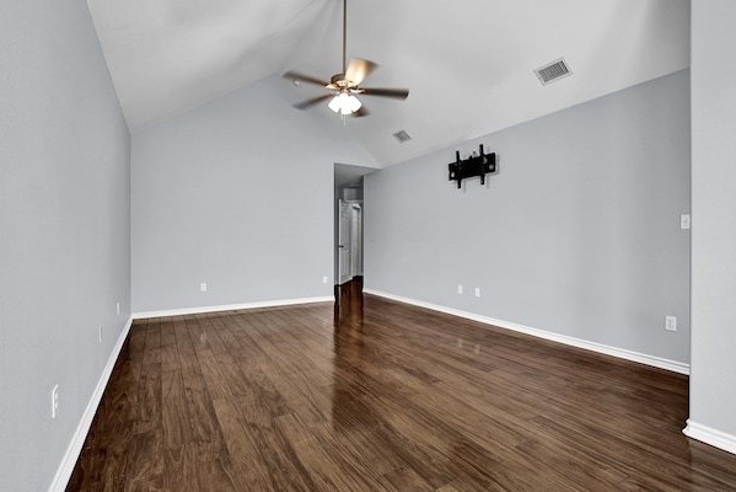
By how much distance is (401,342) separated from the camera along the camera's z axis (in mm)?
3769

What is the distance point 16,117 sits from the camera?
1158 millimetres

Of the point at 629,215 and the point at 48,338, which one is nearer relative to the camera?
the point at 48,338

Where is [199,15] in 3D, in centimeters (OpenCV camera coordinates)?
(-129, -177, 271)

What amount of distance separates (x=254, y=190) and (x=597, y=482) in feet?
17.0

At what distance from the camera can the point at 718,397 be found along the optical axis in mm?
1904

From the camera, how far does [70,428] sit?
5.69 ft

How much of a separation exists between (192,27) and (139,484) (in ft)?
10.1

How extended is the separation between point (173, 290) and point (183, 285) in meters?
0.14

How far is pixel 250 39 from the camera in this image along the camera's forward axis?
144 inches

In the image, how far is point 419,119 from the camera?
4942 mm

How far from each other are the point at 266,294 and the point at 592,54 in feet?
16.5

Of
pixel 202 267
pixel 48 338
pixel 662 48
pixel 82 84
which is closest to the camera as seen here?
pixel 48 338

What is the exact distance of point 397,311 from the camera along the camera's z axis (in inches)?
212

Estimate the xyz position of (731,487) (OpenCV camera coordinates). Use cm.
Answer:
(163, 108, 158)

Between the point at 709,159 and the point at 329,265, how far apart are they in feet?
16.5

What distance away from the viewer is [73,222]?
5.98 ft

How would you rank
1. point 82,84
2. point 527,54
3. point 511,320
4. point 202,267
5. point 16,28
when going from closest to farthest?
1. point 16,28
2. point 82,84
3. point 527,54
4. point 511,320
5. point 202,267

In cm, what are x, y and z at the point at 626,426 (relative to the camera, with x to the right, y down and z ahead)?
(153, 106, 209)

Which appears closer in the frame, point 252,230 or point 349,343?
point 349,343

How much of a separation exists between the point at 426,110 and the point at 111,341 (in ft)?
14.0

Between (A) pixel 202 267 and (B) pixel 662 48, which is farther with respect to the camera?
(A) pixel 202 267

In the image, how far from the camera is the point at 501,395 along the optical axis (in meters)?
2.50
